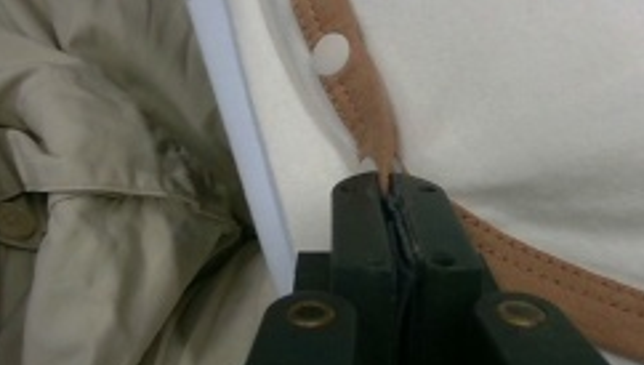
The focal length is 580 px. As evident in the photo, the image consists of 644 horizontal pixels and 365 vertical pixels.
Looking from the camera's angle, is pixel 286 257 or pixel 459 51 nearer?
pixel 286 257

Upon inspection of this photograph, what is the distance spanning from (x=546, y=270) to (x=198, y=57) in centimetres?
17.0

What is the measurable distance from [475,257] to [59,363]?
15.5 centimetres

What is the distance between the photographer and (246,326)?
21.8 cm

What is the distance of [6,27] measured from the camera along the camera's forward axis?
0.243 metres

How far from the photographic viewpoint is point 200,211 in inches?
8.65

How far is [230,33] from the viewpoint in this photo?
0.128 m

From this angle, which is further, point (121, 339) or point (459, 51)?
point (121, 339)

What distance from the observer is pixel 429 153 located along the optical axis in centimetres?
12.4

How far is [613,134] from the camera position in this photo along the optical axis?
112 mm

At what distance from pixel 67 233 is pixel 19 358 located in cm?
4.9

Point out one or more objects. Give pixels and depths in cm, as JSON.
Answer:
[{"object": "snaps", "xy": [331, 54], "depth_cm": 12.4}]

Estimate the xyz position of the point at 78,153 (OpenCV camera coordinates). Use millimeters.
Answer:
(-82, -10, 195)

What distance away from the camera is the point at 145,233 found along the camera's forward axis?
207 mm

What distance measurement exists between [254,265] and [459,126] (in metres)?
0.127

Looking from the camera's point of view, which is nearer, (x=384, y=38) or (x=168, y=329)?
(x=384, y=38)

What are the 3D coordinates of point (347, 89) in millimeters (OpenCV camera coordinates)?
(5, -20, 122)

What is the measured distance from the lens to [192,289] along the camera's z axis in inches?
8.82
